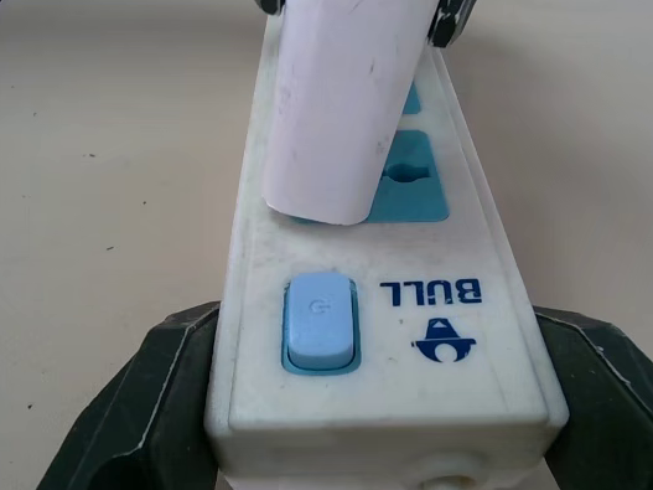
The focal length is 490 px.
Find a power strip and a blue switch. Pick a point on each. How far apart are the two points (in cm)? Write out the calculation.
Power strip: pixel (374, 261), depth ~ 9.0 cm
Blue switch: pixel (316, 321), depth ~ 7.8 cm
Offset in the image plane ~ 1.4 cm
Depth offset = 9.0 - 7.8 = 1.2 cm
Straight-line distance = sqrt(offset in the image plane**2 + depth offset**2) = sqrt(1.4**2 + 1.2**2) = 1.8 cm
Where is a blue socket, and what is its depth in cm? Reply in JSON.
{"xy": [413, 192], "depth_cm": 10.3}
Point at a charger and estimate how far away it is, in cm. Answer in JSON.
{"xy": [345, 98], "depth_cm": 7.9}
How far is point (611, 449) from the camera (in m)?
0.07
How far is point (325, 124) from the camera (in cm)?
8.1
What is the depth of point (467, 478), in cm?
8.4
